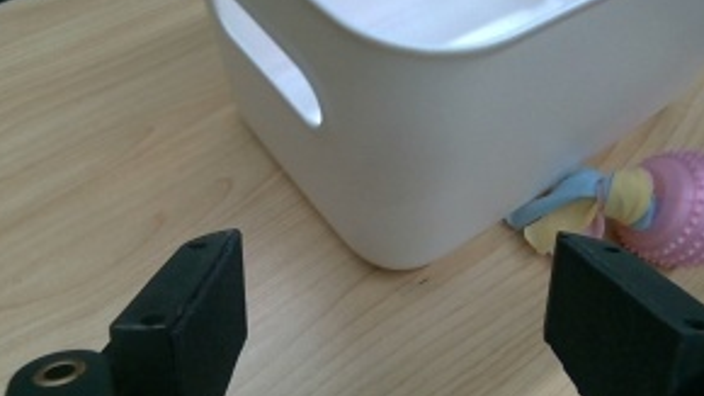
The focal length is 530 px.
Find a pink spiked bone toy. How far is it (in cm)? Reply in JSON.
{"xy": [688, 207], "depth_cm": 23.0}
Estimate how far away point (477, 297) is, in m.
0.263
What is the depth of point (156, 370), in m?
0.068
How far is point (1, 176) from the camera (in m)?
0.297
